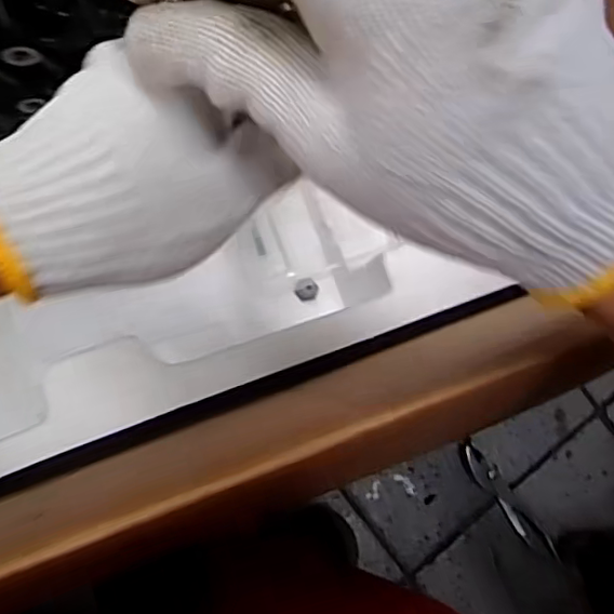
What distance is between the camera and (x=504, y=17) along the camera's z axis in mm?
138

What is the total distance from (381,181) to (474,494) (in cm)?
64.1

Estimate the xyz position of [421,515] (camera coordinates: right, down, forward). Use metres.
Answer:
(0.132, 0.241, 0.740)

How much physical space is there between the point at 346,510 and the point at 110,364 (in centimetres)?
36.0

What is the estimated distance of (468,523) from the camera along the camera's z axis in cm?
74.1

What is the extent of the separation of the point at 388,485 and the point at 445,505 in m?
0.071

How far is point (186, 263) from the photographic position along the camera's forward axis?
0.739 ft

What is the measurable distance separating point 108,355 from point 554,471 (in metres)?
0.555

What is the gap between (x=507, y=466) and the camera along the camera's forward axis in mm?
754

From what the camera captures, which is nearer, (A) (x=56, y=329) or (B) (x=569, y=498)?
(A) (x=56, y=329)

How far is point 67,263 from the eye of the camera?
20.5 cm

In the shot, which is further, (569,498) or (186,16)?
(569,498)

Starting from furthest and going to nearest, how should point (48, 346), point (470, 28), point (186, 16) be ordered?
point (48, 346)
point (186, 16)
point (470, 28)

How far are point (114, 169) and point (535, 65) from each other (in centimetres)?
12.5

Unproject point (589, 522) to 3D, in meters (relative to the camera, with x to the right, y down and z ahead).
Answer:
(0.333, 0.254, 0.753)

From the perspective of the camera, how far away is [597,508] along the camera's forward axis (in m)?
0.754

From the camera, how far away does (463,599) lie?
2.396 feet

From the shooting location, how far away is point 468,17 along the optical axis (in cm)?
13.6

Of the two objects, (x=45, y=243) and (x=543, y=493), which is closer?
(x=45, y=243)

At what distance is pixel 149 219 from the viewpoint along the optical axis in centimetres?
20.5

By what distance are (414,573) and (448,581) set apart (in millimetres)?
40

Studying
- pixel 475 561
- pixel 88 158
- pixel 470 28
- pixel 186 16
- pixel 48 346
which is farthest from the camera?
pixel 475 561

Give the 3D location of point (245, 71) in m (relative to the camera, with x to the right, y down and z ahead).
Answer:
(-0.017, -0.064, 0.173)
